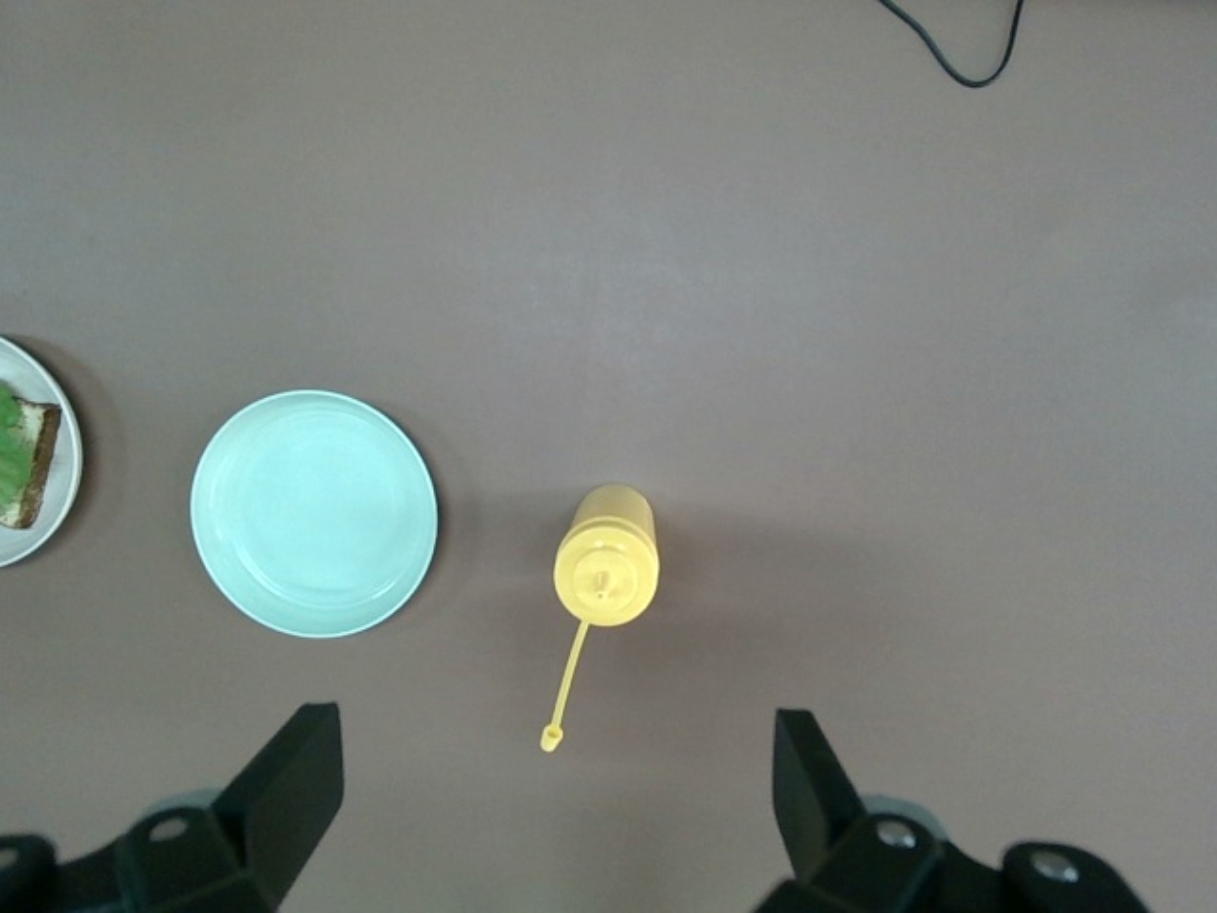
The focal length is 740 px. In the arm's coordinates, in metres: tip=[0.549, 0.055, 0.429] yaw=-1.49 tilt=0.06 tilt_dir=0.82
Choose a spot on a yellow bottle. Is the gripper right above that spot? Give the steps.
Yellow bottle: at (605, 565)
Going straight down, the gripper lands at: (609, 527)
Gap right in the picture: about -0.002 m
Gap up in the picture: about -0.021 m
Picture right, in the arm's axes = (cos(yaw), sin(yaw)) = (cos(-1.49), sin(-1.49)) = (0.081, -0.997)
Picture up, in the arm's axes = (-sin(yaw), cos(yaw)) = (0.997, 0.081)
Move = gap right * picture right + gap up * picture up = -0.002 * (0.081, -0.997) + (-0.021) * (0.997, 0.081) = (-0.021, 0.000) m
Target = tip + move = (0.549, 0.055) + (-0.021, 0.000) = (0.528, 0.055) m
Distance to move = sqrt((-0.021)^2 + 0.000^2) = 0.021 m
Lined up (within 0.02 m)? 0.021 >= 0.02, so no
